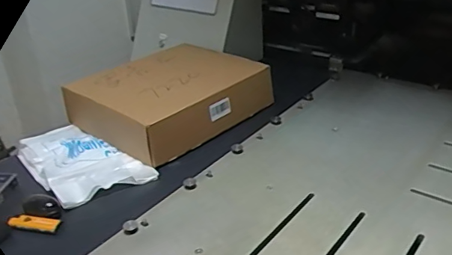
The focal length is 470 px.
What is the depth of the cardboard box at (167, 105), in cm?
94.4
